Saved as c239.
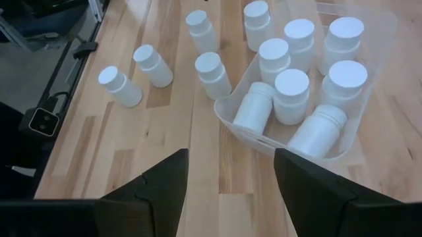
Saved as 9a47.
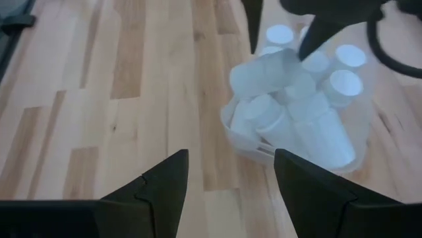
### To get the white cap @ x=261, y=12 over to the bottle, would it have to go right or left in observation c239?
Left

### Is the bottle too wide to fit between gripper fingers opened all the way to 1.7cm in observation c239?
Yes

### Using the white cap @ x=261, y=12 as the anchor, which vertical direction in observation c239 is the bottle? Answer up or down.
Down

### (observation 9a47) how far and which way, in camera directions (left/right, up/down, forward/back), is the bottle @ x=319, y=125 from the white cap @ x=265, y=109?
4.4cm right; 1.5cm down; 2.6cm back

